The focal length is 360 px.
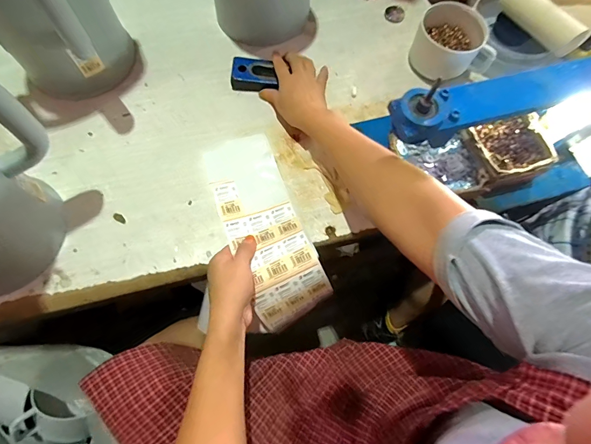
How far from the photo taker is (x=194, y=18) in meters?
0.657

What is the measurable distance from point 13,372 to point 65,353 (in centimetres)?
6.1

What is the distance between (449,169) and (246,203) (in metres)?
0.307

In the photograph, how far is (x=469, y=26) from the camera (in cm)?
59.2

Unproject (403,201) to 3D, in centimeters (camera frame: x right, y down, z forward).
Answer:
(11.8, -2.3, 38.5)

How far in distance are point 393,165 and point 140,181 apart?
37.5 centimetres

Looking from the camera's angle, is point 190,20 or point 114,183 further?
point 190,20

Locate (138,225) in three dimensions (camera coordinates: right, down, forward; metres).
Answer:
(-0.228, 0.004, 0.525)

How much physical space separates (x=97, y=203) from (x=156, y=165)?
0.100 m

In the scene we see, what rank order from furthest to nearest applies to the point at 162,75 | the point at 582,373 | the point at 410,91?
the point at 162,75 → the point at 410,91 → the point at 582,373

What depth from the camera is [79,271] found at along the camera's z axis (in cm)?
50.3

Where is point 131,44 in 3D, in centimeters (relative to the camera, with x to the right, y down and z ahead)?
(-28.4, -30.6, 60.9)

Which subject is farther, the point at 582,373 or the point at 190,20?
the point at 190,20

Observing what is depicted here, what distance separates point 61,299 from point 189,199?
0.212 metres

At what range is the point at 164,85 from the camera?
59.9 cm

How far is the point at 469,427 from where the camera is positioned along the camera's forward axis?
0.261 metres

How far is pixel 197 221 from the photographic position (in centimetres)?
52.2

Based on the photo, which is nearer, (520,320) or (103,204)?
(520,320)

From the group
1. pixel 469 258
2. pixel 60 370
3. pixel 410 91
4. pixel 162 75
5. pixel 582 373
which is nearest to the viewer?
pixel 582 373

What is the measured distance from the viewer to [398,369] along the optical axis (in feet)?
1.775

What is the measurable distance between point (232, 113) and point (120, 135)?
7.10 inches

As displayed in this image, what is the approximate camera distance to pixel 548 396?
0.227 m

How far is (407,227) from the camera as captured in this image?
0.376 meters
